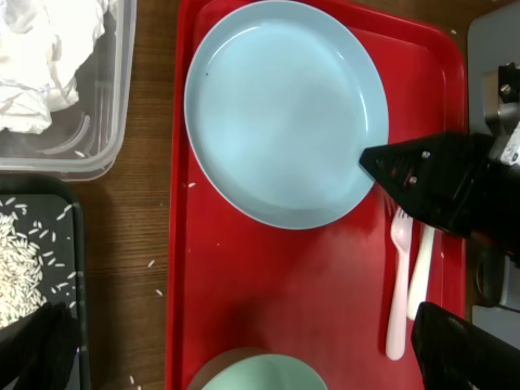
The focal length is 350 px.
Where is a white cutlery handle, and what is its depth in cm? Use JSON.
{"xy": [398, 313], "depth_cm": 33.1}
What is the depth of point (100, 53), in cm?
24.5
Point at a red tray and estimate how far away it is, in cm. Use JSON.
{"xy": [280, 290], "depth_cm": 29.7}
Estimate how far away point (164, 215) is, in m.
0.27
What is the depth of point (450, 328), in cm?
7.8
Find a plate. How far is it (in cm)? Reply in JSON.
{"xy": [286, 115], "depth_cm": 29.8}
